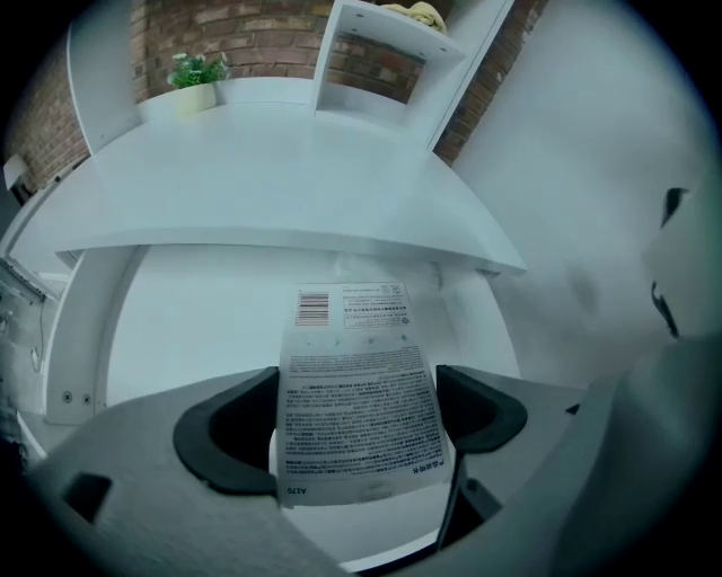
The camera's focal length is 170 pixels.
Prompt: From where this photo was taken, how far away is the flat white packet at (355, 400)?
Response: 2.8 inches

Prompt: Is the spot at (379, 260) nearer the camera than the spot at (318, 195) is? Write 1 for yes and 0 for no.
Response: 0

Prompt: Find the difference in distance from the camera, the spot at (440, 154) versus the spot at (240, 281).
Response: 16.2 inches

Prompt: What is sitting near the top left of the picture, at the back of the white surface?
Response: It is a small green plant with white flowers in a pale pot.

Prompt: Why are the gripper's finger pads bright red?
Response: They're not red; they're black.

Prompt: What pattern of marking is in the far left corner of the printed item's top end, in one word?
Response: Barcode

